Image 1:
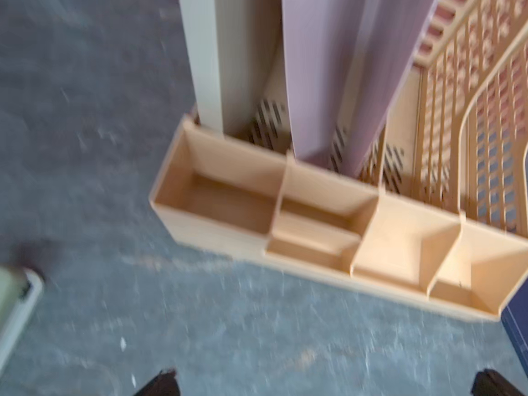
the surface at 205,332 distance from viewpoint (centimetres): 28.5
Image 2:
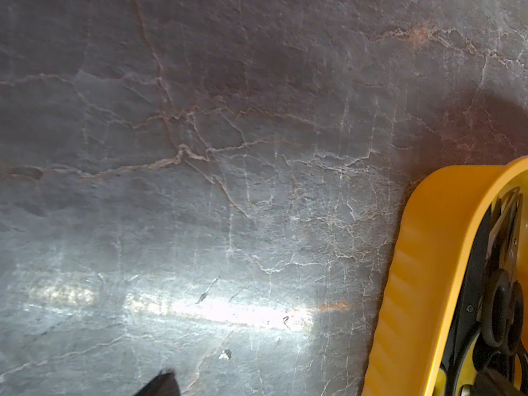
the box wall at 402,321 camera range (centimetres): 16.9
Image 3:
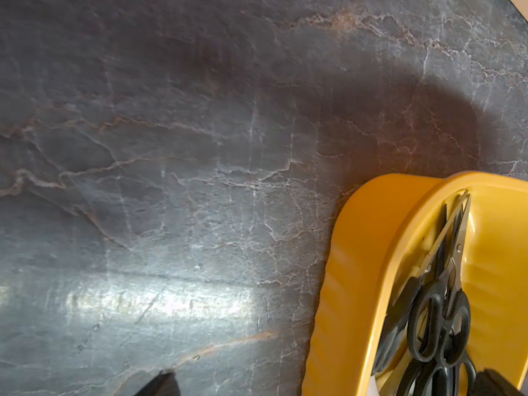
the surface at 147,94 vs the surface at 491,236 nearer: surface at 147,94
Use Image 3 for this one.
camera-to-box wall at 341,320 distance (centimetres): 15.0
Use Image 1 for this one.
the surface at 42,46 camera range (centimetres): 37.4
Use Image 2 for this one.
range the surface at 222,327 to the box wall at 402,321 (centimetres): 10.5
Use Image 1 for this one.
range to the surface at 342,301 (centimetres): 30.3
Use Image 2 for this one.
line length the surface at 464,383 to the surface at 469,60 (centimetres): 21.2
